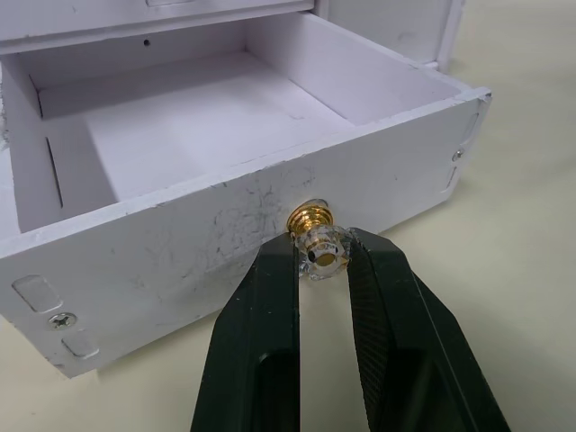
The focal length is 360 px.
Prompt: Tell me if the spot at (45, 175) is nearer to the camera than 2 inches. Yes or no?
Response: No.

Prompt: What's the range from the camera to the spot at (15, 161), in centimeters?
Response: Approx. 9.7 centimeters.

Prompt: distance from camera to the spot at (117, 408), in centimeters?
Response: Approx. 9.4 centimeters.

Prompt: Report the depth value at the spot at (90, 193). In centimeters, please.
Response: Approx. 13.9 centimeters.

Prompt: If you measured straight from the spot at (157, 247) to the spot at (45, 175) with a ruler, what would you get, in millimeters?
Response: Approx. 75 millimeters.

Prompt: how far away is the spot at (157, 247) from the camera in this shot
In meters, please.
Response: Approx. 0.082 meters.

